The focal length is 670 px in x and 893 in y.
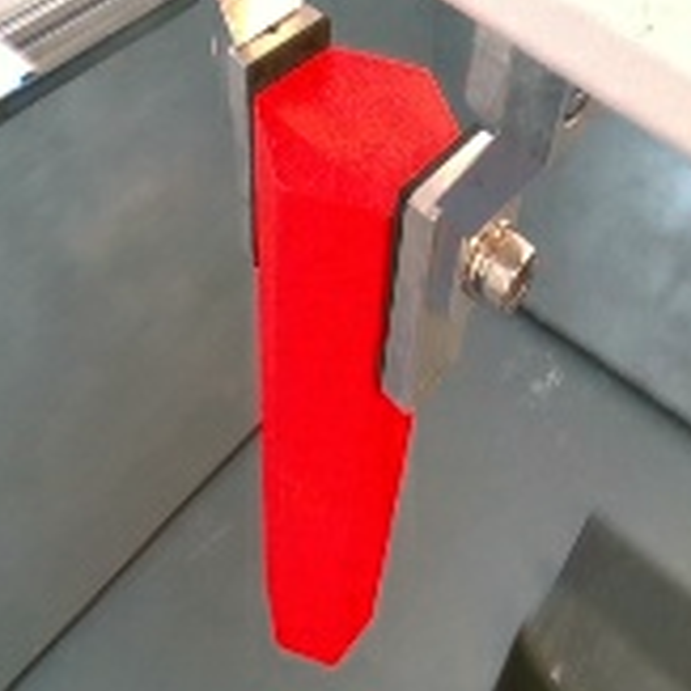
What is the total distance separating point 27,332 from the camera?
0.39 m

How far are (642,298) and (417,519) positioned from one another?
21.3 cm

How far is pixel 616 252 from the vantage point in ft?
1.70

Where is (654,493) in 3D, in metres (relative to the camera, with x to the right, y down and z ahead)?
(0.212, 0.077, 0.464)

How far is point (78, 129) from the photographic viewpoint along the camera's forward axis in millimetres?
412

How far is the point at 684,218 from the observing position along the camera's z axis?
498 millimetres

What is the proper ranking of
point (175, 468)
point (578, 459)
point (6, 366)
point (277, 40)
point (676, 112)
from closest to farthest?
point (676, 112), point (277, 40), point (6, 366), point (175, 468), point (578, 459)

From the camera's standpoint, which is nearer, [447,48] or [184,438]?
[184,438]

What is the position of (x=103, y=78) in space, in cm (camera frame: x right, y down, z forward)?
(-15.4, -12.7, 42.4)

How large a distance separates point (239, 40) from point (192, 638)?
1.068 ft

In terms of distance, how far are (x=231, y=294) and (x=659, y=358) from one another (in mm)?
313

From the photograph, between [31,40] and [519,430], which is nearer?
[519,430]

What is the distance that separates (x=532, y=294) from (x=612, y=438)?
109 millimetres

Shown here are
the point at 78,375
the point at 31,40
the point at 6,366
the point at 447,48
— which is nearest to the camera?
the point at 6,366

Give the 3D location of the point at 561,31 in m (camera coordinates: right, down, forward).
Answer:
(0.024, -0.026, 0.078)

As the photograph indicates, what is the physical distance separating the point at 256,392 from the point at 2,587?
0.19 m

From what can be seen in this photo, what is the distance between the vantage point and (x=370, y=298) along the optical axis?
5.53 inches

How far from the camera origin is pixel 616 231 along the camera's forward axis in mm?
519

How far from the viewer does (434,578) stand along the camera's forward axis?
42.2 centimetres

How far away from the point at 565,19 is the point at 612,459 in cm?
44.3

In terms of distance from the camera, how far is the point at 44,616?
1.248 feet

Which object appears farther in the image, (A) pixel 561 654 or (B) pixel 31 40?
(B) pixel 31 40

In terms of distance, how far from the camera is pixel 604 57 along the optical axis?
0.08 meters
